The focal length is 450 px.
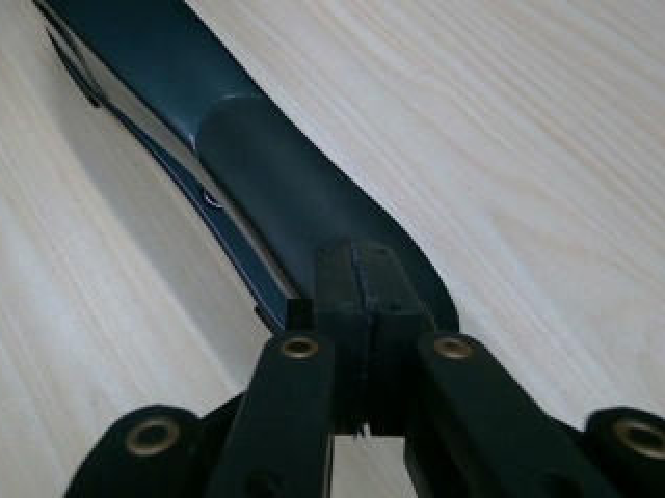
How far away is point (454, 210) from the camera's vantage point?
0.203m

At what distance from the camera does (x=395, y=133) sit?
0.215 meters

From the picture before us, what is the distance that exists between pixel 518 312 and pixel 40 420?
0.638ft

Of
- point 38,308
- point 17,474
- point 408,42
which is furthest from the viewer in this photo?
point 408,42

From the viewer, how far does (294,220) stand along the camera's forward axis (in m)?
0.101

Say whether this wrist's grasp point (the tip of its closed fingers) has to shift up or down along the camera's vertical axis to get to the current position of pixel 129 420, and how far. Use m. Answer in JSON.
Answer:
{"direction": "down", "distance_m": 0.017}

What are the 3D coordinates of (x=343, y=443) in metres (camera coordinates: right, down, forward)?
(0.004, 0.073, 0.169)

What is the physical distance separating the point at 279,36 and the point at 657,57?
0.191 m

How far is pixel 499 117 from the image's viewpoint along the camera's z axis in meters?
0.219

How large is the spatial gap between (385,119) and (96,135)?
13.9 centimetres

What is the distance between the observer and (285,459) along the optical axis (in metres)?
0.050

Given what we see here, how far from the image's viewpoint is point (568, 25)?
0.784 ft

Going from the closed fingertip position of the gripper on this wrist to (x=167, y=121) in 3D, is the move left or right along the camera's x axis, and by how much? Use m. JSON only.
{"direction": "left", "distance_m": 0.047}

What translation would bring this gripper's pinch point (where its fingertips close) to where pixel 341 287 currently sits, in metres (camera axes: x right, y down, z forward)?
(-0.001, 0.001, -0.029)

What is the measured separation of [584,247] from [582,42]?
4.44 inches

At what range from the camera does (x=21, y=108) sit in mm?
214

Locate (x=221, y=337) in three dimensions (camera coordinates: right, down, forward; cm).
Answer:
(-4.5, 3.6, 18.1)

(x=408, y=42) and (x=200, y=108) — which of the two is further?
(x=408, y=42)

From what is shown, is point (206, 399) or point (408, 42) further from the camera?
point (408, 42)

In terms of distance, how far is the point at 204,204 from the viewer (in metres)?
0.184

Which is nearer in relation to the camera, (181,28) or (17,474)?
(181,28)

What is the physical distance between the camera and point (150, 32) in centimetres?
12.6

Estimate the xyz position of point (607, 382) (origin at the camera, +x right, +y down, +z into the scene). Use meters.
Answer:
(0.107, 0.052, 0.181)

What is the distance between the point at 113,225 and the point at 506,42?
0.212 m

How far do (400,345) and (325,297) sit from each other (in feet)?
0.050

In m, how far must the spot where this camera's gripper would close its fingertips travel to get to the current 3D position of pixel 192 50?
0.076

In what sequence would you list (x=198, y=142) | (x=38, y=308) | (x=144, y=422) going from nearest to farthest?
(x=144, y=422) → (x=198, y=142) → (x=38, y=308)
